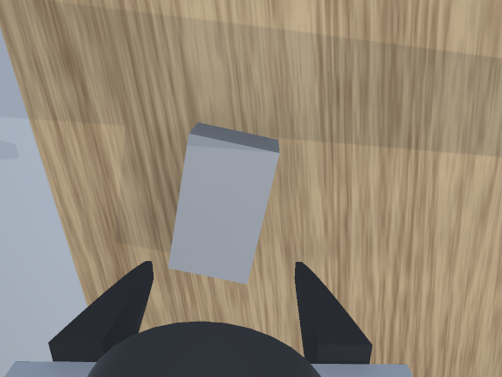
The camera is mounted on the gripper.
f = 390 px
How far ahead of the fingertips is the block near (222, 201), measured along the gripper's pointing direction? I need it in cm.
8.1 cm
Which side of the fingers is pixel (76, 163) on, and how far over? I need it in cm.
left by 10.3 cm
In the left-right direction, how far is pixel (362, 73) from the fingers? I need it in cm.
right by 7.4 cm
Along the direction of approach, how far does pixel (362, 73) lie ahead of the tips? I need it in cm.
10.8 cm
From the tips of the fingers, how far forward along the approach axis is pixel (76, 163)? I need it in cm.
11.4 cm
